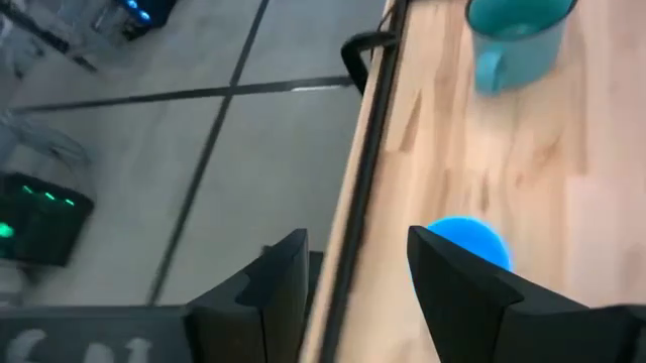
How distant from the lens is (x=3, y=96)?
361.1cm

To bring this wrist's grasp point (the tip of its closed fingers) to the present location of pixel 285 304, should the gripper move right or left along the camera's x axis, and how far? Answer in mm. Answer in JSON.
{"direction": "left", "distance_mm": 19}

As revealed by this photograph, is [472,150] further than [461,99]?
No

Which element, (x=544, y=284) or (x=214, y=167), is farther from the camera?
(x=214, y=167)

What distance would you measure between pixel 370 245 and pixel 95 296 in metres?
2.105

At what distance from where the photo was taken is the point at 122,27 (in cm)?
298.2

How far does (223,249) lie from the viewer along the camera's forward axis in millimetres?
1626

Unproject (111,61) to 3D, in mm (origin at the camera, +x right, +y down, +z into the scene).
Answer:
(-1991, -1148, 2999)

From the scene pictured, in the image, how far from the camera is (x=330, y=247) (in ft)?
1.474

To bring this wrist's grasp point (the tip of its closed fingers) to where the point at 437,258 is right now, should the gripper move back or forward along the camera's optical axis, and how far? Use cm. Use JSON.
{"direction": "back", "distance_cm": 2.7}

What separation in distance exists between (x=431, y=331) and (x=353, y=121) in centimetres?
155.0

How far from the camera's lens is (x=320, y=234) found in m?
1.434

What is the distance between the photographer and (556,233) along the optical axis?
1.152ft

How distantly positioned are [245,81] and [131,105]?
113.6 cm

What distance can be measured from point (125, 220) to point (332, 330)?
208.1cm

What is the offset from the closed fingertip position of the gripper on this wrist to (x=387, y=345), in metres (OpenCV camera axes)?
(0.060, 0.168, 0.269)

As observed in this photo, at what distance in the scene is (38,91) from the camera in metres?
3.397

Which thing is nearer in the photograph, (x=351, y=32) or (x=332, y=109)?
(x=332, y=109)

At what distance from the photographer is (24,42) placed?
11.991 feet

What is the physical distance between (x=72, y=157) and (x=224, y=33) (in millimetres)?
1556

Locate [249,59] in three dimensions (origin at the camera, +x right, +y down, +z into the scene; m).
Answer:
(-0.502, -0.820, 2.140)

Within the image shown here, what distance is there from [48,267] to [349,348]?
263.0cm

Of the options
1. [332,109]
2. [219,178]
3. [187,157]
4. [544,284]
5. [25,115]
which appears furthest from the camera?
[25,115]

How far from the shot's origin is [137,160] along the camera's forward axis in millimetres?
2234

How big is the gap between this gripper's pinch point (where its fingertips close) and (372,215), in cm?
34.5

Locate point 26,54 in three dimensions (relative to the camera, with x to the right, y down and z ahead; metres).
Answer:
(-3.504, -1.520, 3.792)

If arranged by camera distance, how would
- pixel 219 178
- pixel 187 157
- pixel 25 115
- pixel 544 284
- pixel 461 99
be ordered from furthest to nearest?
pixel 25 115, pixel 187 157, pixel 219 178, pixel 461 99, pixel 544 284
